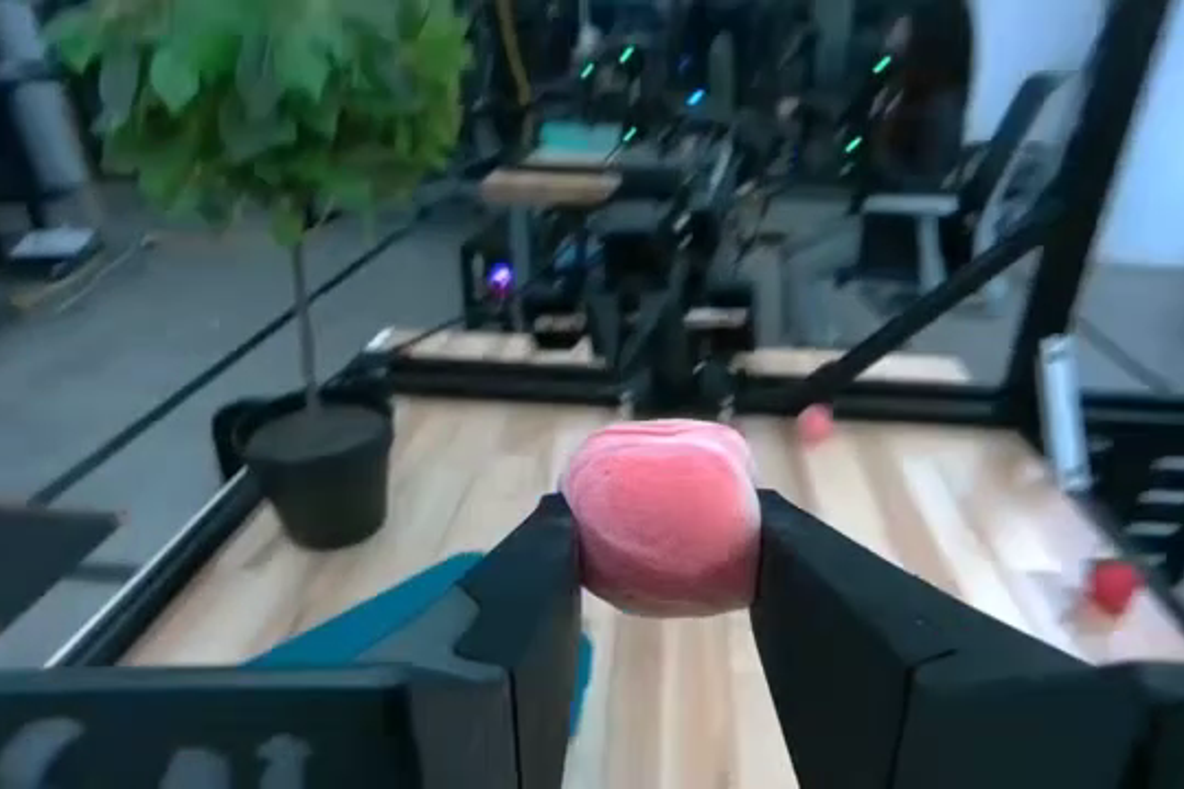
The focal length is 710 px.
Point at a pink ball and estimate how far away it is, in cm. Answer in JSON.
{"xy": [658, 478], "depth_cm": 9.6}
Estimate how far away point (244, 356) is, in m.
2.943
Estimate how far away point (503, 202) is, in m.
2.102
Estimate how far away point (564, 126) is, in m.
2.693
